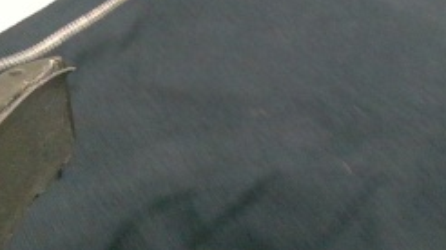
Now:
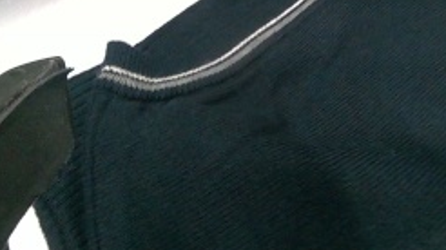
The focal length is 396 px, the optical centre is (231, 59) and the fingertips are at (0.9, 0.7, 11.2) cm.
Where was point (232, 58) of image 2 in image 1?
[42, 46]
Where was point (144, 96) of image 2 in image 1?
out of view
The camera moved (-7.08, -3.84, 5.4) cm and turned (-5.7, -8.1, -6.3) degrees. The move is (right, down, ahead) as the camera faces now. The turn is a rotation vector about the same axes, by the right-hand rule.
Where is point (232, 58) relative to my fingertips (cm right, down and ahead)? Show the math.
Same point in image 1: (42, 46)
Lens distortion: small
With the camera's turn undone = (42, 46) rotated by (5.7, 8.1, 6.3) degrees = (110, -9)
Parallax in x = 110 − 232 = -122 px
Pixels from centre = 110 − 231 = -121 px
Depth = (focal length × move right − pixels from centre × move ahead) / parallax = (396 × (-7.08) − (-121) × 5.4) / (-122) = (-2803.68 − (-653.4)) / (-122) = -2150.28 / (-122) = 17.6 cm
Right of the camera = (x − centre x) × depth / focal length = (232 − 231) × 17.6 / 396 = 0.0 cm
Down from the camera = (y − centre y) × depth / focal length = (58 − 59) × 17.6 / 396 = 0.0 cm
From the fingertips = (right, down, depth) − fingertips = (0.0, 0.0, 17.6) − (0.9, 0.7, 11.2) = (-0.9, -0.7, 6.4) cm
Would closing now pinch that exact spot? no
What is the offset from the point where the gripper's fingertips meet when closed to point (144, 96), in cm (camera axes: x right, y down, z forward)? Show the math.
Same point in image 1: out of view, so can't triangulate
Depth ≈ 15.7 cm
Right of the camera = (x − centre x) × depth / focal length = (144 − 231) × 15.7 / 396 = -3.4 cm
Down from the camera = (y − centre y) × depth / focal length = (96 − 59) × 15.7 / 396 = 1.5 cm
From the fingertips = (right, down, depth) − fingertips = (-3.4, 1.5, 15.7) − (0.9, 0.7, 11.2) = (-4.3, 0.8, 4.5) cm
Would closing now pinch that exact spot? no
